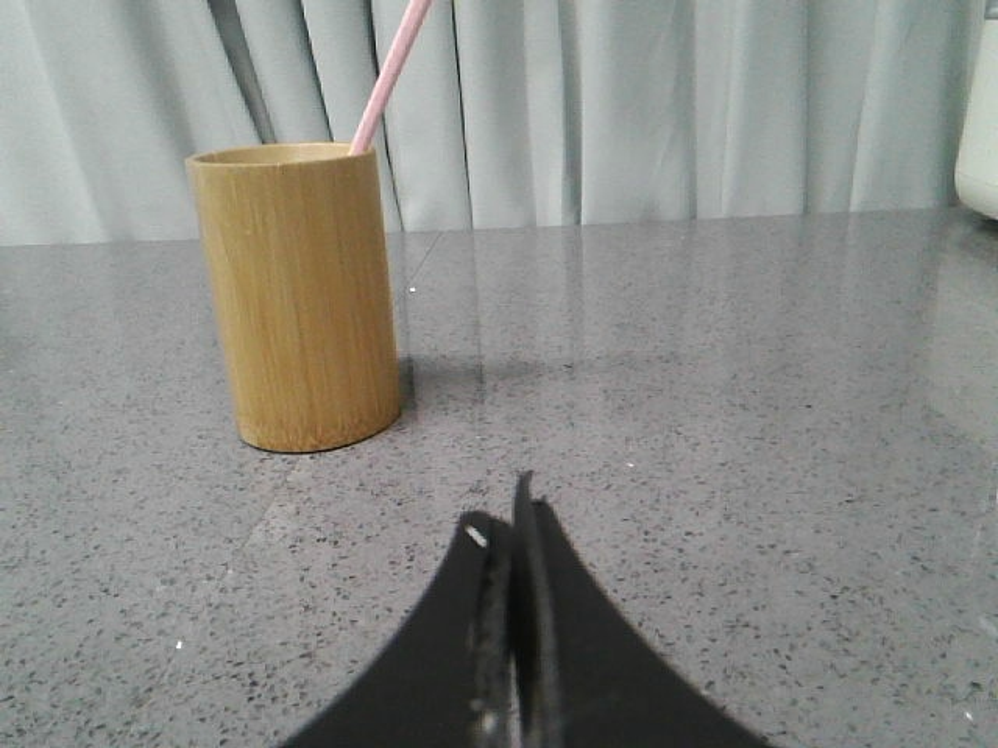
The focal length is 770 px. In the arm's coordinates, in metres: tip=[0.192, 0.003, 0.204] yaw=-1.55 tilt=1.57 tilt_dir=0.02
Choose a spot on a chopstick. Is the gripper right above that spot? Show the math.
Chopstick: pixel (392, 77)
Going straight down, the gripper lands: below the image
Error right in the image ≈ -0.040 m
Error up in the image ≈ 0.252 m
Image right, in the arm's axes = (cos(yaw), sin(yaw)) = (cos(-1.55), sin(-1.55)) = (0.021, -1.000)
Image up, in the arm's axes = (-sin(yaw), cos(yaw)) = (1.000, 0.021)
Move = error right * image right + error up * image up = -0.040 * (0.021, -1.000) + 0.252 * (1.000, 0.021) = (0.251, 0.045) m
Target = tip + move = (0.192, 0.003) + (0.251, 0.045) = (0.443, 0.048) m
Length of the move = sqrt(0.251^2 + 0.045^2) = 0.255 m
Lined up (within 0.02 m)? 0.255 >= 0.02, so no
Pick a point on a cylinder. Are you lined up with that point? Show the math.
Cylinder: pixel (300, 293)
Going straight down, the gripper lands: below the image
Error right in the image ≈ -0.088 m
Error up in the image ≈ 0.217 m
Image right, in the arm's axes = (cos(yaw), sin(yaw)) = (cos(-1.55), sin(-1.55)) = (0.021, -1.000)
Image up, in the arm's axes = (-sin(yaw), cos(yaw)) = (1.000, 0.021)
Move = error right * image right + error up * image up = -0.088 * (0.021, -1.000) + 0.217 * (1.000, 0.021) = (0.215, 0.093) m
Target = tip + move = (0.192, 0.003) + (0.215, 0.093) = (0.407, 0.096) m
Length of the move = sqrt(0.215^2 + 0.093^2) = 0.234 m
Lined up (within 0.02 m)? 0.234 >= 0.02, so no
